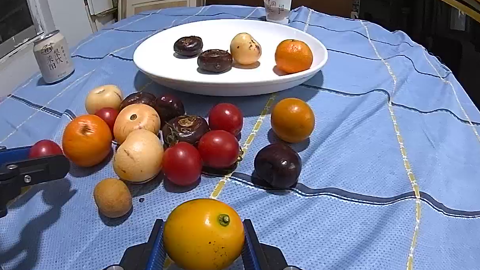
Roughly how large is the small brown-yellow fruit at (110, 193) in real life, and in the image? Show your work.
Physical size ≈ 2.7 cm
Edges: (103, 179), (121, 216)
Size in pixels = √((121 - 103)² + (216 - 179)²) = 41 px
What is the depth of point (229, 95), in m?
0.233
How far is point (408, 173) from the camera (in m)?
0.157
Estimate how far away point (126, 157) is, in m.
0.160
